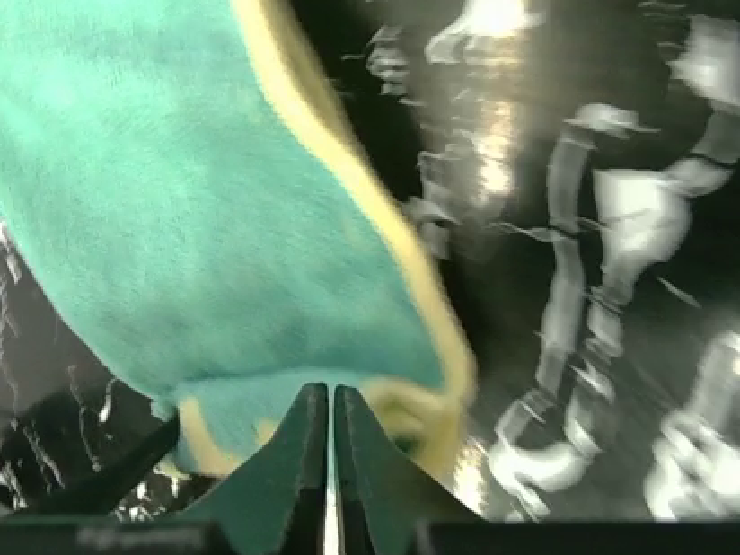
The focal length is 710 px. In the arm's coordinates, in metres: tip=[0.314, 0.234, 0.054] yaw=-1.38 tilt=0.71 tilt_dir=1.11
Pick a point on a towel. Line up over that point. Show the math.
Towel: pixel (101, 27)
Going straight down, the gripper lands at: (398, 343)
Offset right in the image ≈ -0.086 m
Offset up in the image ≈ 0.070 m
Image right, in the arm's axes = (cos(yaw), sin(yaw)) = (cos(-1.38), sin(-1.38)) = (0.190, -0.982)
Image up, in the arm's axes = (-sin(yaw), cos(yaw)) = (0.982, 0.190)
Move = offset right × image right + offset up × image up = -0.086 × (0.190, -0.982) + 0.070 × (0.982, 0.190) = (0.052, 0.098) m
Goal = tip + move = (0.314, 0.234) + (0.052, 0.098) = (0.366, 0.332) m
Distance to move = √(0.052² + 0.098²) = 0.111 m
Lined up to begin with (within 0.02 m)? 0.111 ≥ 0.02, so no
